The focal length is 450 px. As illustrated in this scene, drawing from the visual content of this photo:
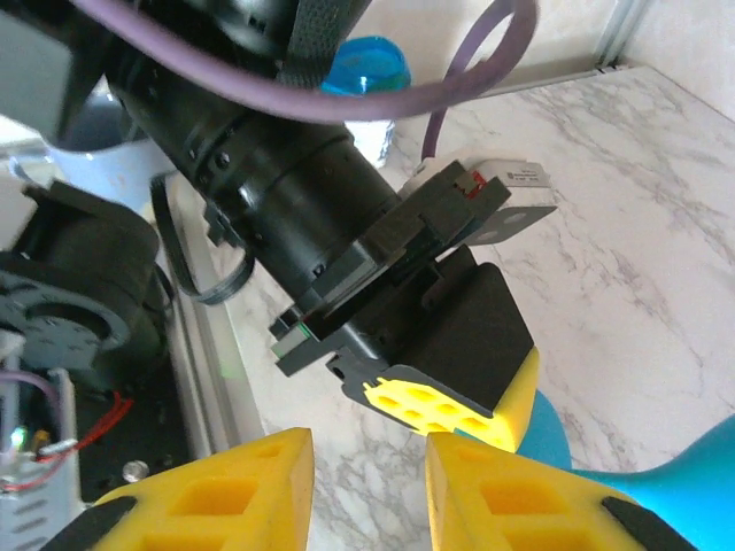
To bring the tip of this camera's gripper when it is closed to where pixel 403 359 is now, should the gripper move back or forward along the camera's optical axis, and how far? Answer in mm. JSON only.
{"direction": "forward", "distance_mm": 48}

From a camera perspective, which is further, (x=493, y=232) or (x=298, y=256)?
(x=493, y=232)

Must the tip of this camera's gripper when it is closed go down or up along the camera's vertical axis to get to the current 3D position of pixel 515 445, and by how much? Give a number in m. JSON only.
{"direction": "down", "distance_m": 0.021}

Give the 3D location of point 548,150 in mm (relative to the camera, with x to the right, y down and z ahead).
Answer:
(221, -157, 549)

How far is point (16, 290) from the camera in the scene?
8.50 inches

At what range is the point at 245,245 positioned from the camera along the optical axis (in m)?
0.155

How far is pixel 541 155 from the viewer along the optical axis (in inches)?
21.33

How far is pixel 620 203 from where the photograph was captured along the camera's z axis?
498 millimetres

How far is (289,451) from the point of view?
3.11 inches

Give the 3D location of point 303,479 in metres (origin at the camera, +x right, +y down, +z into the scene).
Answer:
(-0.012, 0.037, 0.083)

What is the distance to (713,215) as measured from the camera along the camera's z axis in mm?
495

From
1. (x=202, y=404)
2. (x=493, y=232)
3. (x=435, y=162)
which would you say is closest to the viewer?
(x=435, y=162)

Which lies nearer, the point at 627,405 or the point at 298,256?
the point at 298,256

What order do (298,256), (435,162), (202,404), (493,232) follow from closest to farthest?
(298,256) < (435,162) < (493,232) < (202,404)

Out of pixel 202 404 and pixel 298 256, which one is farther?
pixel 202 404

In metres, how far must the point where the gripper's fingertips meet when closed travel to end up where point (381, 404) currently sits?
0.079

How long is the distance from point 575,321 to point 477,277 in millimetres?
276

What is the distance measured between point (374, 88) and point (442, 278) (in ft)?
1.092

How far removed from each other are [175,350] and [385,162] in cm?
29.5

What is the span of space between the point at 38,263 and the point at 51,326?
33 millimetres

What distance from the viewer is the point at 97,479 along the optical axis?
0.955 feet

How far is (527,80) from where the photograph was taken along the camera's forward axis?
0.736 meters

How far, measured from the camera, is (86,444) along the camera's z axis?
11.88 inches

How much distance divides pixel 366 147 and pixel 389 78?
0.232 ft

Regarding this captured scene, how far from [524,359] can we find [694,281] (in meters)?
0.382

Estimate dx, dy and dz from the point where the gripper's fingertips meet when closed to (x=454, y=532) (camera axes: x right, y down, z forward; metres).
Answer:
(0.012, 0.001, -0.027)

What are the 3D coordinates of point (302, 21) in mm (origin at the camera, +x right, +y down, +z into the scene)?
(-18, -71, 122)
